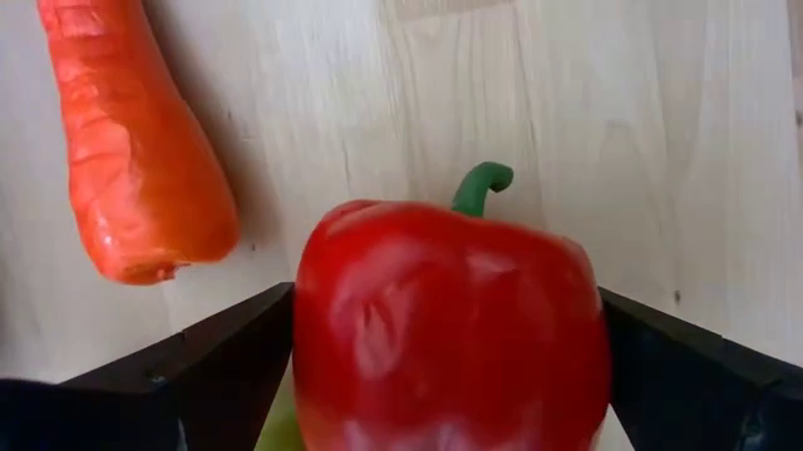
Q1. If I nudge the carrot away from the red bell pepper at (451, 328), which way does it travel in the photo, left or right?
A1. Left.

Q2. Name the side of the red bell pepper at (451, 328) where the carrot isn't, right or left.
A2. Right.

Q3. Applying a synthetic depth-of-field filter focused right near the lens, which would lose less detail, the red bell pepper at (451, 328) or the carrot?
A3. The red bell pepper.

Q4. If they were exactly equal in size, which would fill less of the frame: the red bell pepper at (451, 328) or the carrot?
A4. The carrot.

